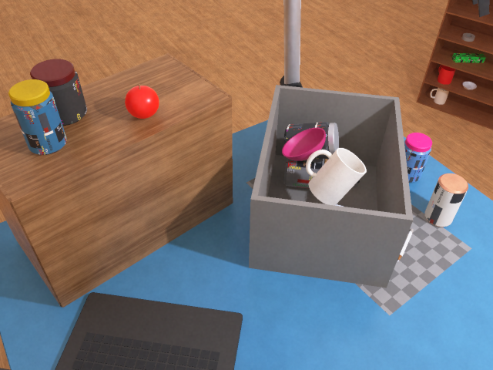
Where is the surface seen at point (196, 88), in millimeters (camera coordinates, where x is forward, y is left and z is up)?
(989, 106, 203)

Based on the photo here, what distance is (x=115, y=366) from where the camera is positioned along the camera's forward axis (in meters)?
0.87

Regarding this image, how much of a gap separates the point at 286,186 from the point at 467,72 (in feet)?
6.45

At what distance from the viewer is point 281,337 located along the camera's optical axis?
93.0cm

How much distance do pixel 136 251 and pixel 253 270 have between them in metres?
0.26

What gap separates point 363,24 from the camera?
3743 mm

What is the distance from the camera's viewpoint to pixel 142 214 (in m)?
0.98

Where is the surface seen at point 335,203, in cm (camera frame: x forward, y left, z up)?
(102.7, -19.4, -3.9)

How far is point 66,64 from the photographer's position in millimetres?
858

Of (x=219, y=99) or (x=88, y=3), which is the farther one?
(x=88, y=3)

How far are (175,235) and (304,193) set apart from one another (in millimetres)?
349

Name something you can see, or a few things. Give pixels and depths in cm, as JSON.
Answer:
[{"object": "jar", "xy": [38, 116], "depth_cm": 77.1}, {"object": "mug", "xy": [335, 175], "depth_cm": 98.2}]

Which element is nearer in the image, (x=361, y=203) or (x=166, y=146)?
(x=166, y=146)

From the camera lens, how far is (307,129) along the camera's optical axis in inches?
43.08

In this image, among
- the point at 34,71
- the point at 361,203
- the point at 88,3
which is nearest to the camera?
the point at 34,71

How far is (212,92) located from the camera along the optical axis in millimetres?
979

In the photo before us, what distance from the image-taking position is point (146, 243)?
3.417 ft

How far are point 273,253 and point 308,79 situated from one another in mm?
2353
